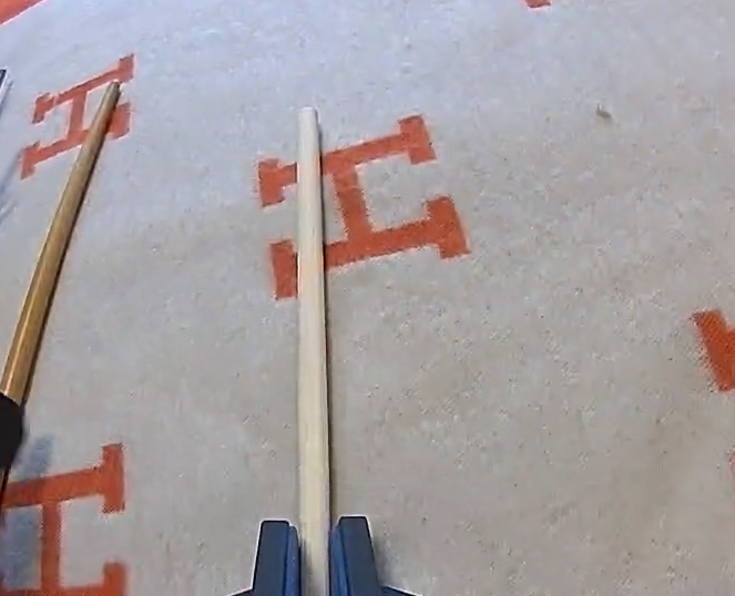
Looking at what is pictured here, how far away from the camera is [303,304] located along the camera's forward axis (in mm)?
152

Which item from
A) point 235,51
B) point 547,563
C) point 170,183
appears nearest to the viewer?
point 547,563

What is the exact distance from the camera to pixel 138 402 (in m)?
0.15

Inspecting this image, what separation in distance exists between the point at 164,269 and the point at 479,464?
96mm

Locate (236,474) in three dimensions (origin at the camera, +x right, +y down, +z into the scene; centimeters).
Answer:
(-2.8, 3.7, 13.9)

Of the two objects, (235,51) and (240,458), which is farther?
(235,51)

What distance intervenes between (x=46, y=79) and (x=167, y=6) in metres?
0.06

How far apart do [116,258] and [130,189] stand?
24mm

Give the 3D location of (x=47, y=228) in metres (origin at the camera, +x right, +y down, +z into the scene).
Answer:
(-0.100, -0.024, 0.197)

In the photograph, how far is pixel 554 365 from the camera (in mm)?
133

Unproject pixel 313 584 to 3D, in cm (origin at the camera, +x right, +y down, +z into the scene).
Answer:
(-0.9, 5.2, 11.7)

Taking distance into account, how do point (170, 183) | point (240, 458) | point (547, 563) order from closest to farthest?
point (547, 563) < point (240, 458) < point (170, 183)

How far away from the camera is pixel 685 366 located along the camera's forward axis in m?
0.12

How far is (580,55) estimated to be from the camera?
0.17m

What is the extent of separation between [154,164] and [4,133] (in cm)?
9.0

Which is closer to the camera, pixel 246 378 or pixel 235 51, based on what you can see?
pixel 246 378

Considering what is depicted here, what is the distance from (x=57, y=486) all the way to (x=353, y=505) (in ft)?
0.25

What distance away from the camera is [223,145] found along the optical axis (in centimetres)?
18.9

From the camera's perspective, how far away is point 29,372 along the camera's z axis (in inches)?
6.72

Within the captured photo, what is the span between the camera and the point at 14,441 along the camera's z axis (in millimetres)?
145

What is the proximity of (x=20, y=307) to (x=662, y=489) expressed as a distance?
17.6 cm

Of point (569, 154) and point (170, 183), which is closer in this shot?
point (569, 154)

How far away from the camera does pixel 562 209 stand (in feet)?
0.49
